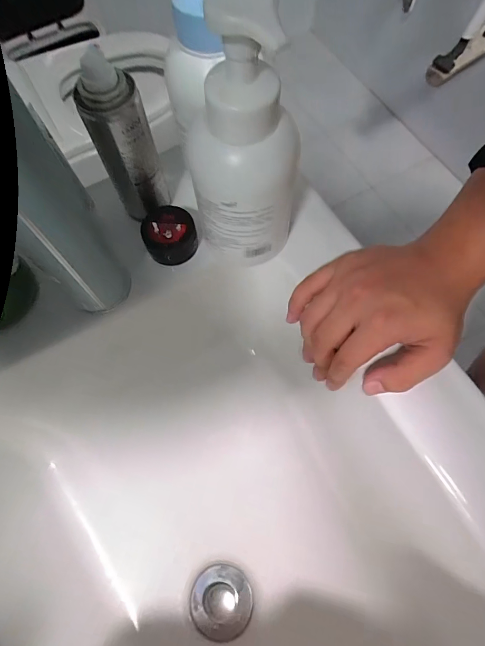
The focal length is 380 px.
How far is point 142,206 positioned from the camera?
1.101ft

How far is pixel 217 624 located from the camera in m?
0.366

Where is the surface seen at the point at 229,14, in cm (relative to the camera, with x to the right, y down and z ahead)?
(-0.6, -13.8, 16.9)

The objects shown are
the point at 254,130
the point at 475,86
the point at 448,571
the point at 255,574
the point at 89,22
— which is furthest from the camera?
the point at 475,86

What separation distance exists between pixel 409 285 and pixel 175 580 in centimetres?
35.6

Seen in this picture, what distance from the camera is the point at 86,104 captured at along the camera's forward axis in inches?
9.99

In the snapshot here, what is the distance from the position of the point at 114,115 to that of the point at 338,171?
53.19 inches

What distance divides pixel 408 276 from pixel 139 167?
0.228 m

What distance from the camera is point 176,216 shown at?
0.332 metres

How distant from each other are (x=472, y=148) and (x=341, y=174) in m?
0.536

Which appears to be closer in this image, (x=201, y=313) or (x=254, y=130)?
(x=254, y=130)

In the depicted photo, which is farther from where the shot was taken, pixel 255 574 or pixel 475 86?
pixel 475 86

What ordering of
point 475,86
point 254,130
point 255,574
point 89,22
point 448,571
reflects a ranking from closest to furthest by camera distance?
point 254,130 < point 448,571 < point 255,574 < point 89,22 < point 475,86

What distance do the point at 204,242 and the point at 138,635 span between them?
14.69 inches

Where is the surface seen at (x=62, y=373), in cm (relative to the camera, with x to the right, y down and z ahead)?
(-18.1, 5.1, 37.9)

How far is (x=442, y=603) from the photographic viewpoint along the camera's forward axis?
309 mm

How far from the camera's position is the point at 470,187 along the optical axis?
0.995ft

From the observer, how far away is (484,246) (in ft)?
0.929

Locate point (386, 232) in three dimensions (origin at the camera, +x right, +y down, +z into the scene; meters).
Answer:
(0.499, -0.316, 1.308)

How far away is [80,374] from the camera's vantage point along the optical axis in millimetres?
386

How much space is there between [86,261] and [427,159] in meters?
1.470

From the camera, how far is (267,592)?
0.372 meters
